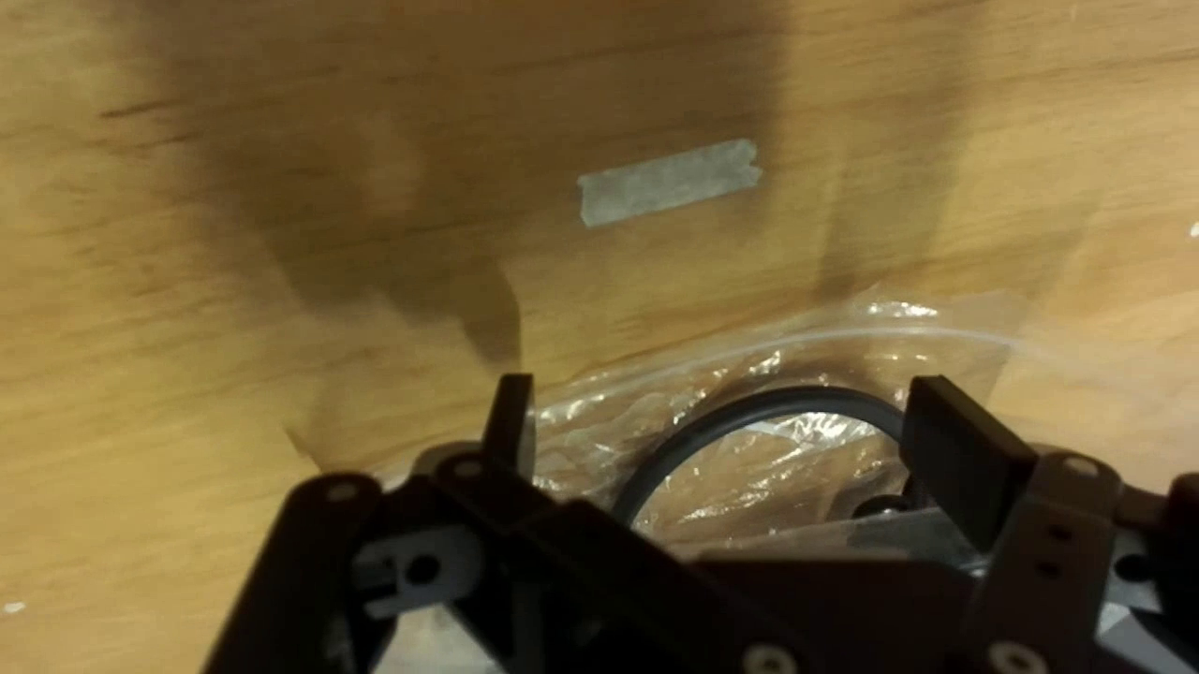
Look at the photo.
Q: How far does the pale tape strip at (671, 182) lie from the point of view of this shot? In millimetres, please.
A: about 148 millimetres
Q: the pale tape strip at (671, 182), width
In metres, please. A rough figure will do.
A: about 0.01 metres
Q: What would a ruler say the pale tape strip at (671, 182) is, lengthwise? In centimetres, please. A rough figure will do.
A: about 4 centimetres
